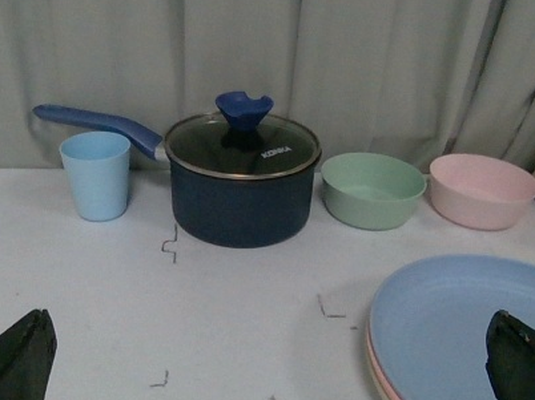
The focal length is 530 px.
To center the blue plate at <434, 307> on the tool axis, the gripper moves 19 cm to the right and 24 cm down.
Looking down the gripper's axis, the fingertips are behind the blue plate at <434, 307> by 28 cm.
